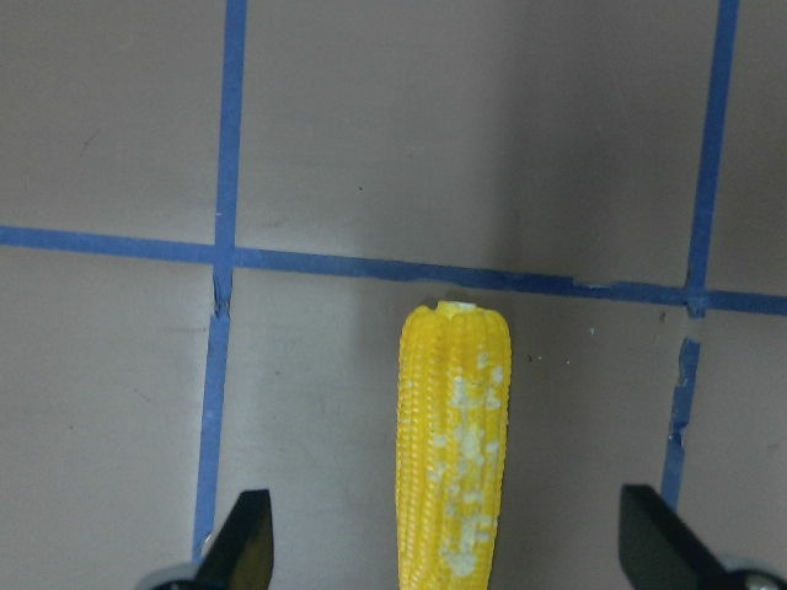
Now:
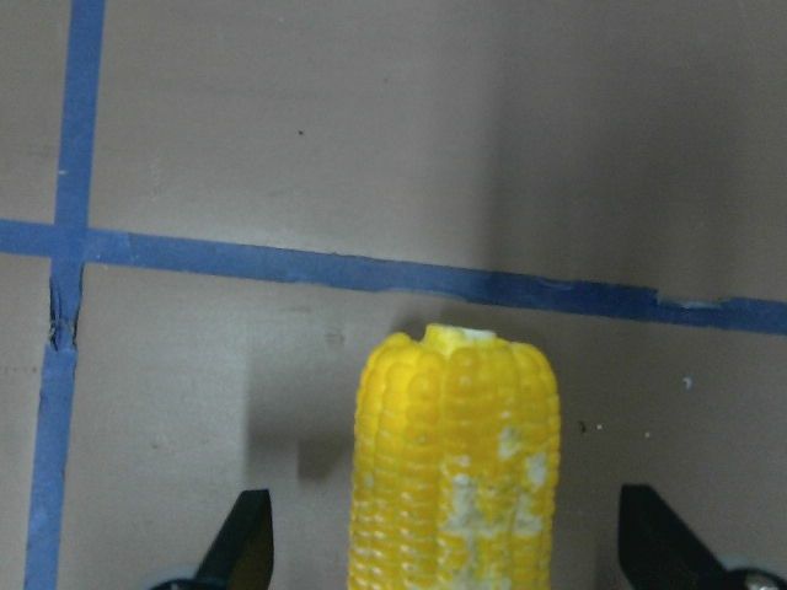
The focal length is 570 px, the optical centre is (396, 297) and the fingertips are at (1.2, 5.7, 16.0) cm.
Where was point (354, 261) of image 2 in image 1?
[394, 263]
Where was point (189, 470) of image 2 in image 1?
[298, 386]
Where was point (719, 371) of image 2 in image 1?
[611, 324]
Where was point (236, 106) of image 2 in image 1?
[321, 173]
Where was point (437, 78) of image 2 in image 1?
[440, 154]
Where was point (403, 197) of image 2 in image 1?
[422, 225]
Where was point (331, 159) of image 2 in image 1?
[379, 203]
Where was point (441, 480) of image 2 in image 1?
[447, 380]
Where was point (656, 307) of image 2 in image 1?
[572, 288]
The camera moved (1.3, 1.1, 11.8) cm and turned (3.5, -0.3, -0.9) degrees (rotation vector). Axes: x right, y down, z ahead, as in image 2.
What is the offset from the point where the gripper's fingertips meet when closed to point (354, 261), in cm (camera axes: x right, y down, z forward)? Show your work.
Match in image 1: (394, 263)
Lens distortion: small
With the camera's turn undone = (394, 263) rotated by (-3.5, 0.3, 0.9) degrees = (397, 298)
Disparity in x = 397 - 354 = 43 px
Pixels from centre = 397 - 396 = 1 px
Depth = (focal length × move right - pixels from centre × move ahead) / disparity = (570 × 1.3 - 1 × 11.8) / 43 = (741 - 11.8) / 43 = 729.2 / 43 = 17.0 cm
Right of the camera = (x - centre x) × depth / focal length = (354 - 396) × 17.0 / 570 = -1.3 cm
Down from the camera = (y - centre y) × depth / focal length = (261 - 297) × 17.0 / 570 = -1.1 cm
From the fingertips = (right, down, depth) - fingertips = (-1.3, -1.1, 17.0) - (1.2, 5.7, 16.0) = (-2.5, -6.8, 1.0) cm
Between the fingers? no
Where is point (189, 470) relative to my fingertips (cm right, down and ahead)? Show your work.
Match in image 1: (298, 386)
Lens distortion: small
With the camera's turn undone = (298, 386) rotated by (-3.5, 0.3, 0.9) degrees = (298, 420)
Disparity in x = 298 - 189 = 109 px
Pixels from centre = 298 - 396 = -98 px
Depth = (focal length × move right - pixels from centre × move ahead) / disparity = (570 × 1.3 - (-98) × 11.8) / 109 = (741 - (-1156.4)) / 109 = 1897.4 / 109 = 17.4 cm
Right of the camera = (x - centre x) × depth / focal length = (189 - 396) × 17.4 / 570 = -6.3 cm
Down from the camera = (y - centre y) × depth / focal length = (470 - 297) × 17.4 / 570 = 5.3 cm
From the fingertips = (right, down, depth) - fingertips = (-6.3, 5.3, 17.4) - (1.2, 5.7, 16.0) = (-7.5, -0.4, 1.4) cm
Between the fingers? no
